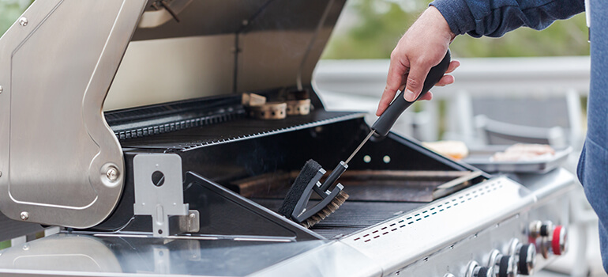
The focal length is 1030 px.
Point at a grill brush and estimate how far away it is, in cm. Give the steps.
Location: (317, 170)
Edges: (290, 218), (449, 53)
Size in pixels = √((449 − 290)² + (218 − 53)²) = 229 px
True size ≈ 40.0 cm
Distance from the camera = focal length × true size ÷ size in pixels = 1030 × 40.0 ÷ 229 = 179.9 cm
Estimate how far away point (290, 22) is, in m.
2.284
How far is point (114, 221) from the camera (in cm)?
179.9
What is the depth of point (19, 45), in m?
1.796
